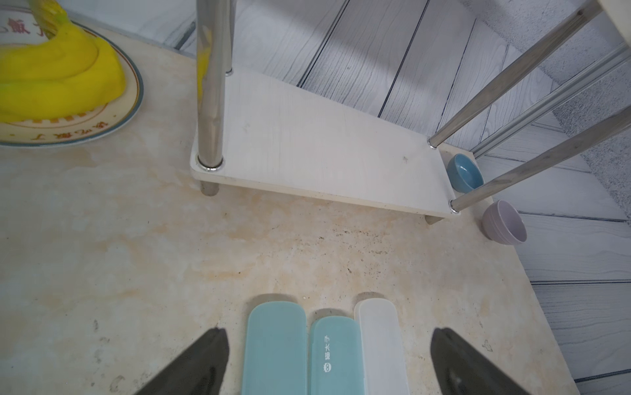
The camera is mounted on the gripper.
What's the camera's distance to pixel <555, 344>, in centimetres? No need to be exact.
approx. 55 cm

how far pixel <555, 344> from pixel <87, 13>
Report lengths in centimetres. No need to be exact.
approx. 113 cm

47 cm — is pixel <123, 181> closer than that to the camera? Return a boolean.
true

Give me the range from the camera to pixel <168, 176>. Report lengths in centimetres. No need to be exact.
approx. 30 cm

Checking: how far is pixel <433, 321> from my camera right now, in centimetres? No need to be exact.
approx. 40 cm

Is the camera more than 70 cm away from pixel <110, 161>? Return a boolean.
false

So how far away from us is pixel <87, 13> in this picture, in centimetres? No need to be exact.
approx. 34 cm

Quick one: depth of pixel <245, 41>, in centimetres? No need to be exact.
approx. 40 cm

